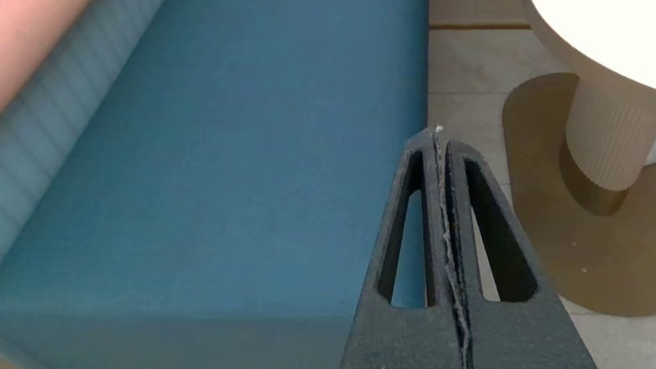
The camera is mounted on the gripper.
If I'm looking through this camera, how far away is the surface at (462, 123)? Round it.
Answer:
1.38 m
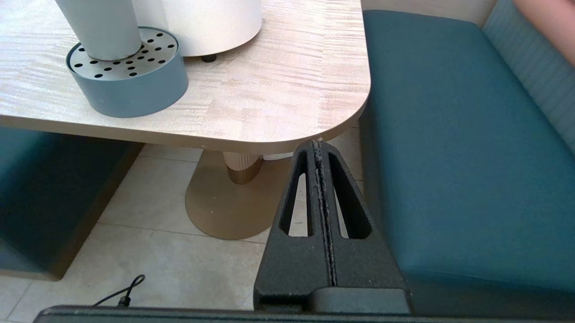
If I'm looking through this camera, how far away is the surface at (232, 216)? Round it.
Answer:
1.08 m
